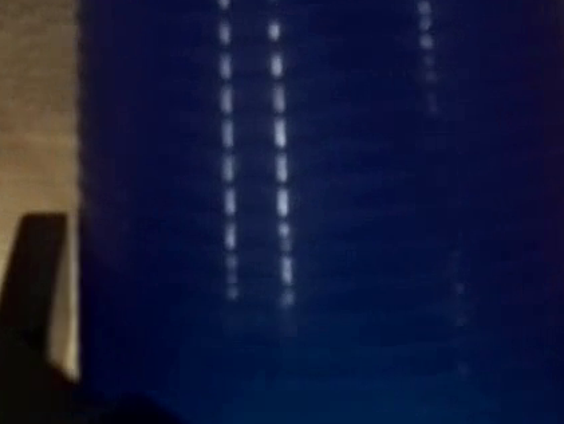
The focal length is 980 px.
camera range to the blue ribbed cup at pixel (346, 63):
11.9 cm
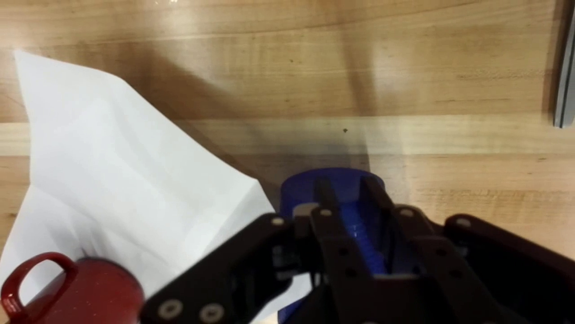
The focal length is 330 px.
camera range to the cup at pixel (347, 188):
19.6 cm
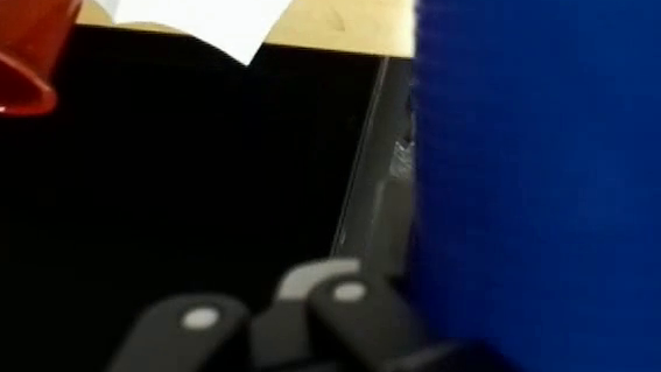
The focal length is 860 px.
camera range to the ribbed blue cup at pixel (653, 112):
10.0 cm
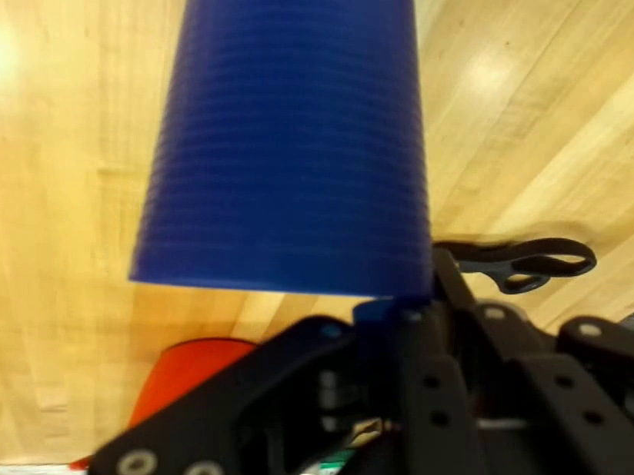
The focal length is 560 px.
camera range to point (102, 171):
29.2 cm
